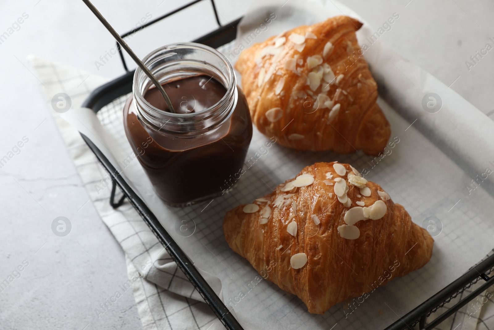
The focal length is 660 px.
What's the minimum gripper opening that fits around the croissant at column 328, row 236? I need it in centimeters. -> about 9.0 centimetres
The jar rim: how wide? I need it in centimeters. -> about 6.0 centimetres
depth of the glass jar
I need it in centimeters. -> about 38.7 centimetres
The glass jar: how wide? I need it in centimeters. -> about 7.5 centimetres
